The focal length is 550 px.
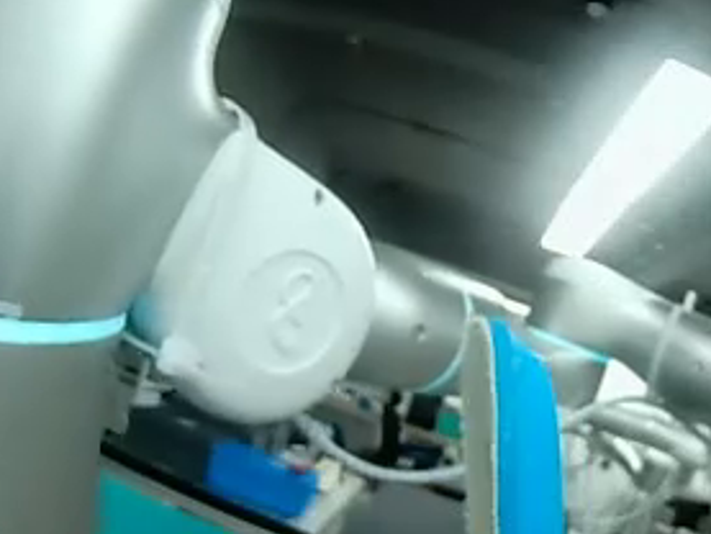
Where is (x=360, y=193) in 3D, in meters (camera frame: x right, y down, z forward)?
(0.029, -0.663, 4.955)

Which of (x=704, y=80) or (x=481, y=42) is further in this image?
(x=481, y=42)

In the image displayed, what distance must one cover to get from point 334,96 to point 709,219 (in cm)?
266.6

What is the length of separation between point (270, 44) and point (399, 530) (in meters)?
3.158

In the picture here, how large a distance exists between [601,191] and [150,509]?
1.973 metres

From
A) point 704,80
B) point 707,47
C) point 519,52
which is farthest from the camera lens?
point 519,52

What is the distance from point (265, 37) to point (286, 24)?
27.4 centimetres

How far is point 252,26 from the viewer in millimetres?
3431

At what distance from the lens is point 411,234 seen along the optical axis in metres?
4.754

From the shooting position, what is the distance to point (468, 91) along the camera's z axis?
308.4 cm

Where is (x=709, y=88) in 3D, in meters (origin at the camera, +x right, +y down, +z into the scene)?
(1.087, -0.646, 1.441)

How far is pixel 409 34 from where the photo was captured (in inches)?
112.91

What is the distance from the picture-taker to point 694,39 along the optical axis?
6.205 ft

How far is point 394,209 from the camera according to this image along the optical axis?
15.909 ft

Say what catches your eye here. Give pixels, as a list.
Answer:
- insole (517, 509)

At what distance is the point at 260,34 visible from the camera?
11.417ft

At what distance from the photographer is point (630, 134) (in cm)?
169.2

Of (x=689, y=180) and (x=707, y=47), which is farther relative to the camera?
(x=689, y=180)
